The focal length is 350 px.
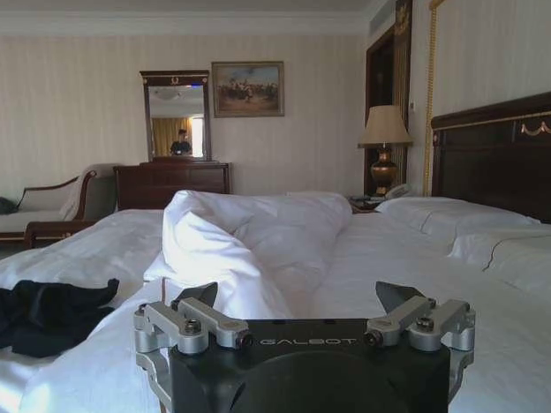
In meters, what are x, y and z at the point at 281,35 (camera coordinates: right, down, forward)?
(0.064, -1.895, 3.857)

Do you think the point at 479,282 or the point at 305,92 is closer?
the point at 479,282

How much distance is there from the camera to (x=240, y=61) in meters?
3.87

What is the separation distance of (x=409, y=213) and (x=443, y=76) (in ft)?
3.51

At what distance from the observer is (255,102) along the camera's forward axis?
3.94 m

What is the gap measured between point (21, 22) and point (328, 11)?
3286mm

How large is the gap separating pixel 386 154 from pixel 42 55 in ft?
12.31

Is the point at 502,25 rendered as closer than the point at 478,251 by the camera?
No

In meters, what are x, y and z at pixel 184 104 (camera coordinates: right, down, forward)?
(-1.012, -1.130, 3.867)

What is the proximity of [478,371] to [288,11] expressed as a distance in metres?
4.00

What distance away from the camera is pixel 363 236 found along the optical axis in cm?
165.9

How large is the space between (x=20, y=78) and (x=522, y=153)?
463.5 centimetres

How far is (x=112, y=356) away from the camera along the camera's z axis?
1.354ft

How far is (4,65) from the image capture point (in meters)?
3.77

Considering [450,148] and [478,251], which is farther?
[450,148]

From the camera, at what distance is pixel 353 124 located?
4.03m

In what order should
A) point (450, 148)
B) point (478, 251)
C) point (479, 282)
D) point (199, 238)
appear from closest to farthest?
point (199, 238), point (479, 282), point (478, 251), point (450, 148)

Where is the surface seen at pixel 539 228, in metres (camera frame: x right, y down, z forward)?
(0.929, 0.076, 1.206)

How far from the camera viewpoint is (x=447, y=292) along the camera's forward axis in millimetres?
963

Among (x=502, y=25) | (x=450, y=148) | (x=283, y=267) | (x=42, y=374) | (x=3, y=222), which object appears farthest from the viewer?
(x=3, y=222)

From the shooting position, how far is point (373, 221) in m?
1.98

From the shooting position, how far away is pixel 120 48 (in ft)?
12.46

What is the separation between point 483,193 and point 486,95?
0.53 metres
